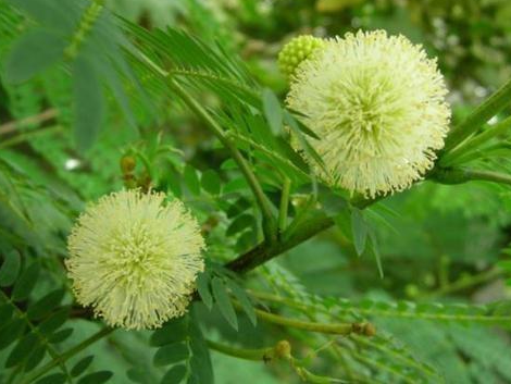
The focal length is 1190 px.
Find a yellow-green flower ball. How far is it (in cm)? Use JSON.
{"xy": [372, 111], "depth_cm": 16.3}
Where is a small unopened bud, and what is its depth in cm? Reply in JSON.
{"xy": [297, 53], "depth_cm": 18.0}
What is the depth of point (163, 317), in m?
0.167
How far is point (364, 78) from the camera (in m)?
0.165
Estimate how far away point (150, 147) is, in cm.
19.5
